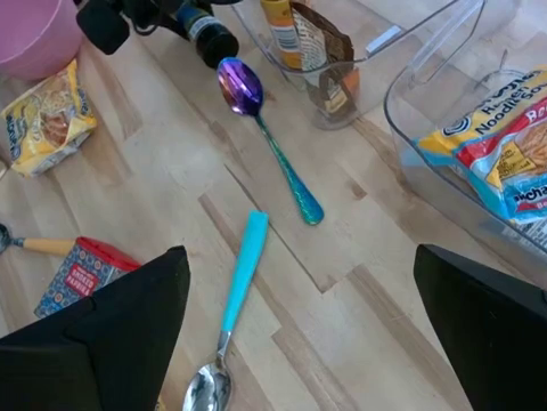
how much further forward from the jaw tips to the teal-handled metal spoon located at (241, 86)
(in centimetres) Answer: 30.6 cm
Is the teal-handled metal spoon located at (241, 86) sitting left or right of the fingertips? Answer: Left
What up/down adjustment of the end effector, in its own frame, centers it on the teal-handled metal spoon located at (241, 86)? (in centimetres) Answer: Up by 3.3 cm
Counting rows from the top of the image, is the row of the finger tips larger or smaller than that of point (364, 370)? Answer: Smaller
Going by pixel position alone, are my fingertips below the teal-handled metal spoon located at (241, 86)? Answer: Yes
